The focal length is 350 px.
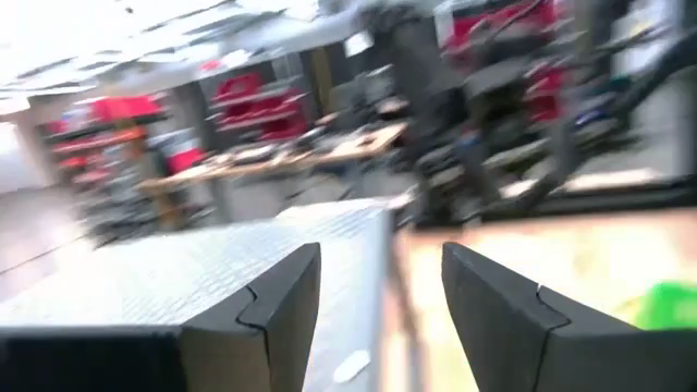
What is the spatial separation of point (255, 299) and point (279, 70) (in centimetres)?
398.3

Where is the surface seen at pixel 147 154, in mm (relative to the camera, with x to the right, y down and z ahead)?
(-1442, -320, 2478)

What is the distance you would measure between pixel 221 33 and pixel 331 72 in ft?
4.06

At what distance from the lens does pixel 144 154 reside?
2.48 m

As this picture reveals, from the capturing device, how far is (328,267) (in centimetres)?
24.1

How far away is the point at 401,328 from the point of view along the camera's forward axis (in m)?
0.39

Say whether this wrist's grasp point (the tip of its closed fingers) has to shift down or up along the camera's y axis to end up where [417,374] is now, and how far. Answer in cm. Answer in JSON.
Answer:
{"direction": "down", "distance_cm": 14.3}

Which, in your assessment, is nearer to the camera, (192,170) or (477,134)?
(477,134)

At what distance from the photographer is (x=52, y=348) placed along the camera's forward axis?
0.04 m

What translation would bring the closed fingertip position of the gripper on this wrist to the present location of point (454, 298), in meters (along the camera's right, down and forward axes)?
(0.018, 0.008, -0.015)

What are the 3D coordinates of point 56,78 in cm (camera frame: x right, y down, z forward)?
(-281.3, -114.6, 332.1)

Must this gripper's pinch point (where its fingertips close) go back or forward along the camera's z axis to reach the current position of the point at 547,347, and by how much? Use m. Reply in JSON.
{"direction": "back", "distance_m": 0.052}

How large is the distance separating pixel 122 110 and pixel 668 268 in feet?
9.87

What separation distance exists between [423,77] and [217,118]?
12.418 feet

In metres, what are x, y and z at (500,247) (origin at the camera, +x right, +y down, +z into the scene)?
(0.214, 0.070, 0.505)

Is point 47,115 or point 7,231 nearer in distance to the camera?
point 7,231

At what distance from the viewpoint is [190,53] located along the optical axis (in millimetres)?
3690

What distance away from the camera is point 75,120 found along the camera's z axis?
2.58 metres

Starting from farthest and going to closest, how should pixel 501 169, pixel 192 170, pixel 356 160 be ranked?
pixel 192 170
pixel 356 160
pixel 501 169

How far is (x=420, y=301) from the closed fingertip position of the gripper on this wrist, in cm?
34.6

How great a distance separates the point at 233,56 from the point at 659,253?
158.44 inches

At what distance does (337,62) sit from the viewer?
359.5 cm

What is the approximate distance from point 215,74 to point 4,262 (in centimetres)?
248.3

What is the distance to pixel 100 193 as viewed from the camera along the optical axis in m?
2.74

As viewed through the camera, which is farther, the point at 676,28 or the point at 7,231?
the point at 7,231

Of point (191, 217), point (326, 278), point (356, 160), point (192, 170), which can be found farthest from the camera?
point (191, 217)

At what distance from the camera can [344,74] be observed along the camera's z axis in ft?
11.90
